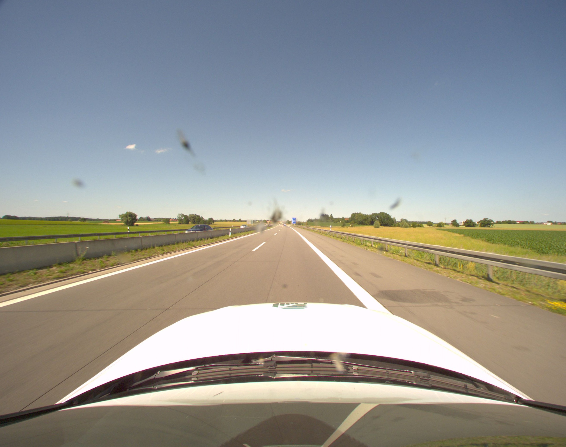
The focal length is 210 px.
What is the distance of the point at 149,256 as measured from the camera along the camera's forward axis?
10.4 meters

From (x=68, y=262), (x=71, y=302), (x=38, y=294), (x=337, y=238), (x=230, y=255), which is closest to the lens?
(x=71, y=302)

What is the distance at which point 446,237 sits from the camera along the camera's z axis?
56.5 metres

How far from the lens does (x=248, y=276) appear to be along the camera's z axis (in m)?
6.17

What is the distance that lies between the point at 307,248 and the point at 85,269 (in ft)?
33.1

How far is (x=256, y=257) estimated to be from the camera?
9911 millimetres

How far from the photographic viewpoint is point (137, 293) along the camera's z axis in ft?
15.8

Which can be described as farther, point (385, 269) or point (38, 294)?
point (385, 269)

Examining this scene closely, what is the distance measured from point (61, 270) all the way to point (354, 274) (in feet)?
29.8

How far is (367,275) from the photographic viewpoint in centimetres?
606

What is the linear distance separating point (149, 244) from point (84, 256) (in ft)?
13.6

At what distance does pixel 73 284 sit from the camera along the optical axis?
5635 millimetres

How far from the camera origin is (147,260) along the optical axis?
9736 millimetres

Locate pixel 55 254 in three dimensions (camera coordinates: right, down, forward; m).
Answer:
(-8.10, 1.10, 7.41)

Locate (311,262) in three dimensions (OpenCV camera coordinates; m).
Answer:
(0.95, 1.56, 8.31)

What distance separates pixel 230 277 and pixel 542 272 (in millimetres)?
6901

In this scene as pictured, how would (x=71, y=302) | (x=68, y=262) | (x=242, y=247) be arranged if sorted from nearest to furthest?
(x=71, y=302)
(x=68, y=262)
(x=242, y=247)

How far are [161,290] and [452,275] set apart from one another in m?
7.64

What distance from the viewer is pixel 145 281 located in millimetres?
5902

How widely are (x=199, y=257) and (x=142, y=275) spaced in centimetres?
333

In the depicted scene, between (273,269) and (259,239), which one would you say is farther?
(259,239)

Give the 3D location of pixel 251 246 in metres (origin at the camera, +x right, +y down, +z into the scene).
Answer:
(-2.46, 1.67, 14.82)

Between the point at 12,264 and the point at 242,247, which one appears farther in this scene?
the point at 242,247
